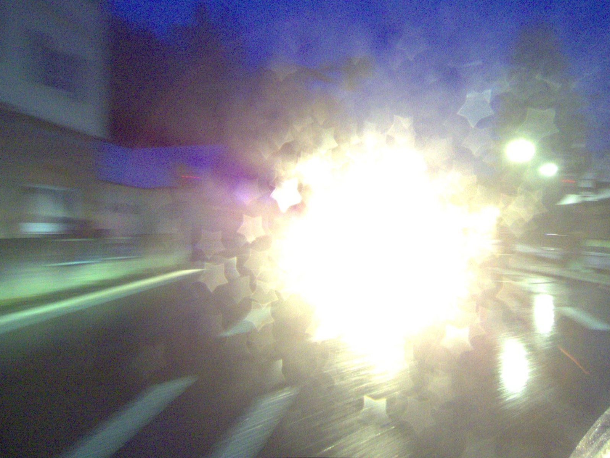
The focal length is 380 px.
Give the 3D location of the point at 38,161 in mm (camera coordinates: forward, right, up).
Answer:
(10151, -7048, 1712)

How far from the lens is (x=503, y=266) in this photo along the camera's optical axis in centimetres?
1235

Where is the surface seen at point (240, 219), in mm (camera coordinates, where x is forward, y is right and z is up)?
(33632, -5704, 848)

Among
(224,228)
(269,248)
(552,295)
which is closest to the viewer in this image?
(552,295)

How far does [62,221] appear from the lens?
471 inches

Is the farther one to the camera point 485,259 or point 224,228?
point 224,228

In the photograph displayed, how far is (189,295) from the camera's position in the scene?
25.3m

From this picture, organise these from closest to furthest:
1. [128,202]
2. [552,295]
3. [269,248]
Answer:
[552,295] → [269,248] → [128,202]

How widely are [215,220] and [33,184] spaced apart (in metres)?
18.2

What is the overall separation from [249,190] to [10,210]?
26.9m

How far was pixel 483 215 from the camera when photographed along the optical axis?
71.8m

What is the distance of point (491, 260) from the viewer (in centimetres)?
1383

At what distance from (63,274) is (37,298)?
2.85 ft

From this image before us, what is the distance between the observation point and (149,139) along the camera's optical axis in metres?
46.2

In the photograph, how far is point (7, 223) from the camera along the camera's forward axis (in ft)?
30.2

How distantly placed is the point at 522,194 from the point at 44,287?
52.1 m

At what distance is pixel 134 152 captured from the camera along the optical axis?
3037 cm

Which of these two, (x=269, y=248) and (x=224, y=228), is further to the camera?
(x=224, y=228)

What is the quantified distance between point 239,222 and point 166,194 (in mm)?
8931

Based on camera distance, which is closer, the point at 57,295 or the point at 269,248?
the point at 57,295

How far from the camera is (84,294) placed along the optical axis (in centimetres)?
701

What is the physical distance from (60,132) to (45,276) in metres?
5.69

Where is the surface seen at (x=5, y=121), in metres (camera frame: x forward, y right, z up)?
(9.08, -7.08, 2.44)
